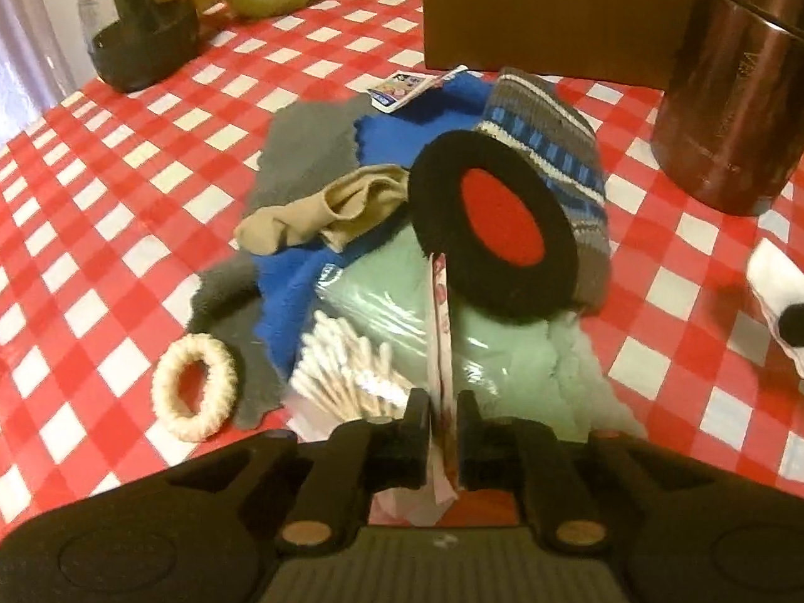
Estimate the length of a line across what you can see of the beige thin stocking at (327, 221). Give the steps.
Actual span ~ 2.8 cm
Edge pixels: (316, 192), (340, 251)
Span in pixels = sqrt((340 - 316)**2 + (251 - 192)**2) = 64 px
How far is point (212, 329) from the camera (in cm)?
21.0
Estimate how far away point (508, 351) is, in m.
0.191
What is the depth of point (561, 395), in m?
0.192
